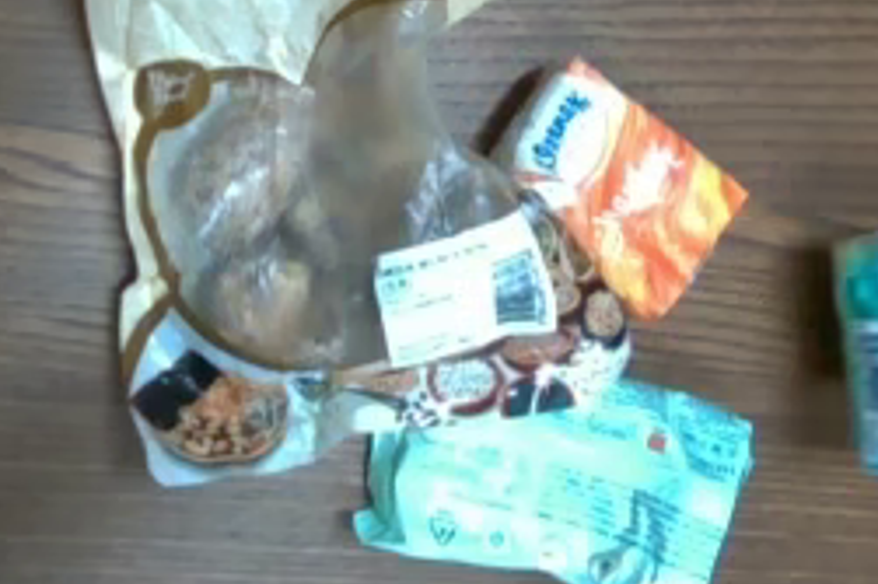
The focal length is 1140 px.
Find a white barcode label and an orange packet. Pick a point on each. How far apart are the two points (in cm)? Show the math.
White barcode label: at (463, 288), depth ≈ 30.9 cm
Orange packet: at (641, 197), depth ≈ 35.1 cm
Offset in the image plane ≈ 6.5 cm
Depth offset = 35.1 - 30.9 = 4.2 cm
Straight-line distance = √(offset in the image plane² + depth offset²) = √(6.5² + 4.2²) = 7.7 cm
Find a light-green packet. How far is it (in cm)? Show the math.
Location: (578, 494)
Edges: (396, 432), (729, 527)
Apparent size = √((729 - 396)² + (527 - 432)²) = 346 px
Real size ≈ 10.7 cm
Distance from the camera = focal length · real size / apparent size = 1140 · 10.7 / 346 = 35.3 cm
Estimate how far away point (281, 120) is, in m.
0.317
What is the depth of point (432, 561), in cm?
36.3
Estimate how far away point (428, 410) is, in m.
0.328
